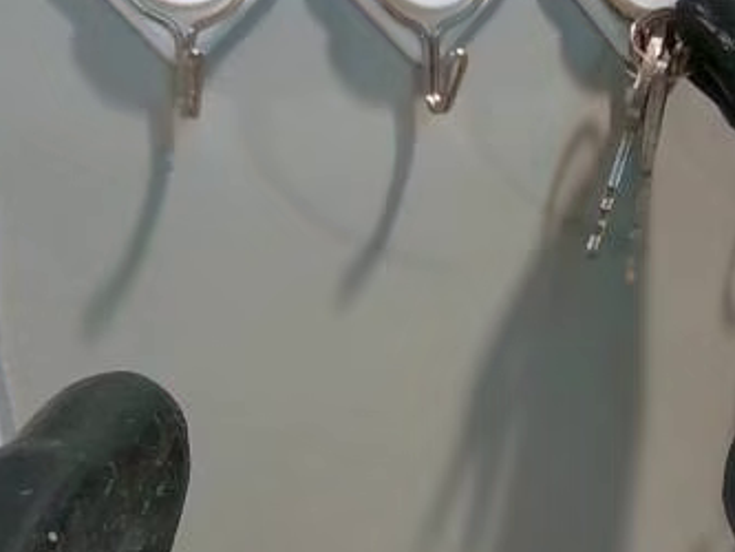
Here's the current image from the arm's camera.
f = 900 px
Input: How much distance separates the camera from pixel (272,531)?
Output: 9.7 inches.
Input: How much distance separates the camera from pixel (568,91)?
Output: 9.6 inches.
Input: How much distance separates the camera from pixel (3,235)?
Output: 8.6 inches.
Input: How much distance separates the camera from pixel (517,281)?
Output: 9.9 inches.
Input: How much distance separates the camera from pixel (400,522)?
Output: 10.1 inches.
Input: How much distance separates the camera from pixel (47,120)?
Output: 8.5 inches.
